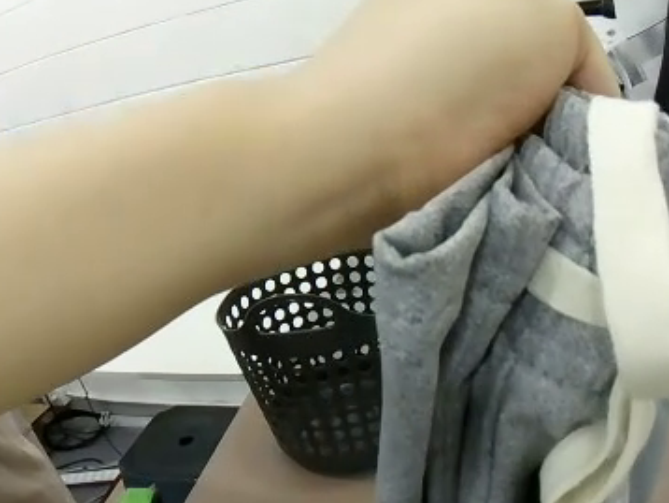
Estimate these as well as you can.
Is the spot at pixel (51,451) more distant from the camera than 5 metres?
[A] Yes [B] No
B
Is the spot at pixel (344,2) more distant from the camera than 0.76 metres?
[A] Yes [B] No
A
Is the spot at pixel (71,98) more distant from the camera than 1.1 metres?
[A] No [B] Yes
B
